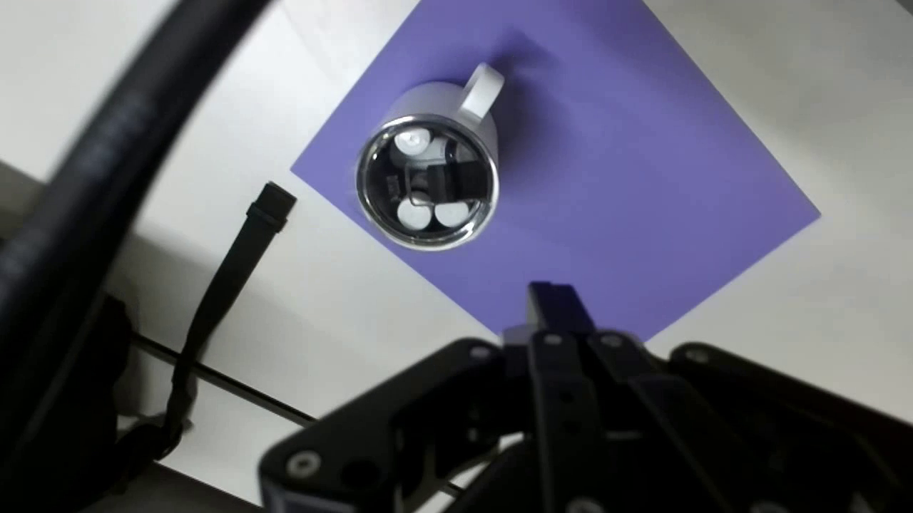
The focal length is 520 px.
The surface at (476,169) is 4 inches above the table.
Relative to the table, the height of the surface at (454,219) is 4 inches.
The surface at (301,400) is 0 inches above the table.
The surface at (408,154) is 3 inches above the table.
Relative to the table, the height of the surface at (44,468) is 4 inches.
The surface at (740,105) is 0 inches above the table.
